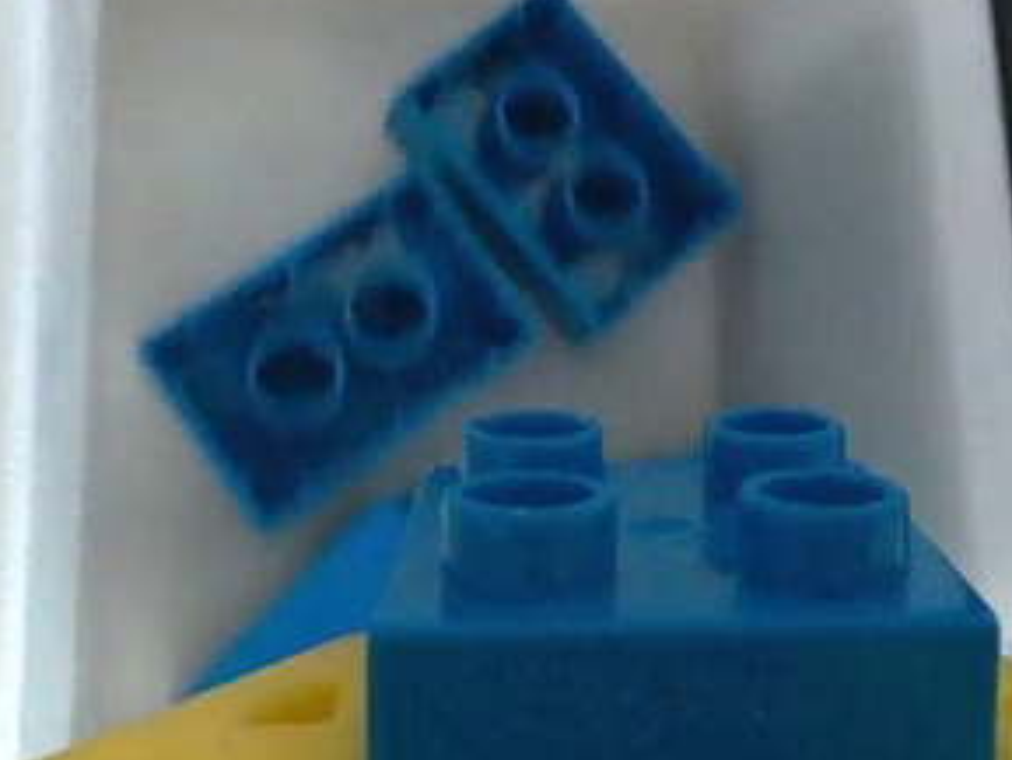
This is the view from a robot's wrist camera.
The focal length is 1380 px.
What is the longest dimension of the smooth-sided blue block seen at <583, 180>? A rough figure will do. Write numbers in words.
two inches
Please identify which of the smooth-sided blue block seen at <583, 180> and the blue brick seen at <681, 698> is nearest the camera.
the blue brick
